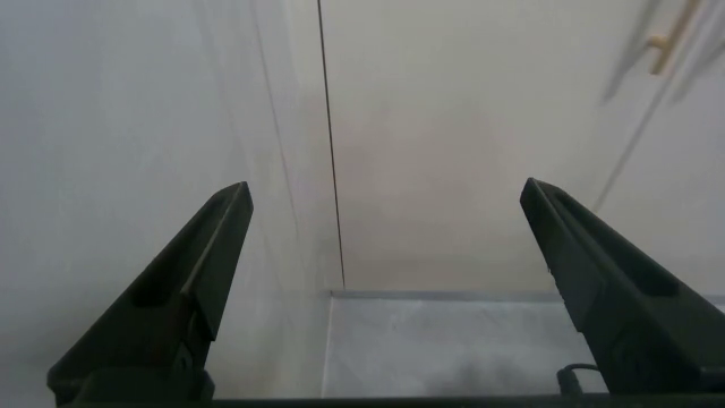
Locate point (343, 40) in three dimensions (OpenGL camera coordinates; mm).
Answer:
(-21, 197, -435)

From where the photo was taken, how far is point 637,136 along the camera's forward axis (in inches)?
19.92

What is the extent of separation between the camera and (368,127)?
522 mm

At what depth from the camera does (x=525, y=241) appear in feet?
2.297

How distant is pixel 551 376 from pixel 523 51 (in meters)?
0.601

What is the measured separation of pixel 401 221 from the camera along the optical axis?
66.9cm

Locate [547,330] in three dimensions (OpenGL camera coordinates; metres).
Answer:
(0.388, -0.255, -0.764)

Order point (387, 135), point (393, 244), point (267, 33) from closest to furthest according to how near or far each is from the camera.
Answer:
point (267, 33)
point (387, 135)
point (393, 244)

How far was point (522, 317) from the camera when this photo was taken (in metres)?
0.782

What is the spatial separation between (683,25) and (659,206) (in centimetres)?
30.6

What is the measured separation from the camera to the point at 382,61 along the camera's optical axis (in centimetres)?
45.3

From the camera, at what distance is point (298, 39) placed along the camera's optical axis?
439mm

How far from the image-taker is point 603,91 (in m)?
0.468

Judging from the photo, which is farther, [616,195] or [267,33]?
[616,195]

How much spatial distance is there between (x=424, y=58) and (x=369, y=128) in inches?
4.75

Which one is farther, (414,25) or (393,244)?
(393,244)

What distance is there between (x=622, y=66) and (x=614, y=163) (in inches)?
6.15

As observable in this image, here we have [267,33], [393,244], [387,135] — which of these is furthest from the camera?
[393,244]

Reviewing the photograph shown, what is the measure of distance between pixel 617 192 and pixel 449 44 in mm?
372

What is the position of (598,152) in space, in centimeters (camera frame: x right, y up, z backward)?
(34.4, 8.0, -53.2)

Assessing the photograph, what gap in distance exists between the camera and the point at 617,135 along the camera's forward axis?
1.668ft

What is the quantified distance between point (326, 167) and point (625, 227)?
0.522 m

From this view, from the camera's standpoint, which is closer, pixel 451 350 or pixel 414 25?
pixel 414 25
